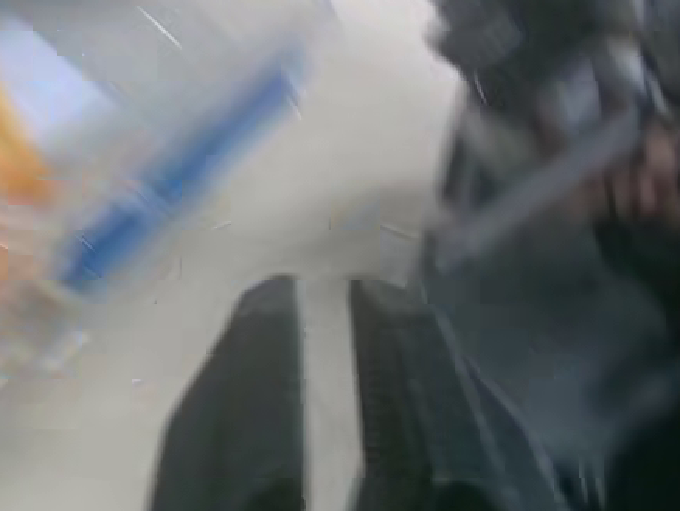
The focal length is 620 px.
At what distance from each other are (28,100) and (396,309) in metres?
0.191

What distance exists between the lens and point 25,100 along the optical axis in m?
0.212

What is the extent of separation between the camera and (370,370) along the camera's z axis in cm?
7.1

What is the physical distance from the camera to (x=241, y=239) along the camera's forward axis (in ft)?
0.792

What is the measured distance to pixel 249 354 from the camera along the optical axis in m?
0.070

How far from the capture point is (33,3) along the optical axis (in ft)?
0.779

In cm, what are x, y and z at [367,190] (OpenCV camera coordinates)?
(1.3, -3.3, 30.8)

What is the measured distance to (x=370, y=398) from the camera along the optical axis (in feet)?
0.227

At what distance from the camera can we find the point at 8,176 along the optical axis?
0.630 feet

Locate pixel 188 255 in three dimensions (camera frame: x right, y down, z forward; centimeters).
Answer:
(-5.6, 0.0, 22.1)

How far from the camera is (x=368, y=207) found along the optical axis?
0.303 metres

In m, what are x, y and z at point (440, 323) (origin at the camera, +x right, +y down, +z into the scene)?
(0.012, 0.008, 0.077)

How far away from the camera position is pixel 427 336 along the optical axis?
0.241 feet
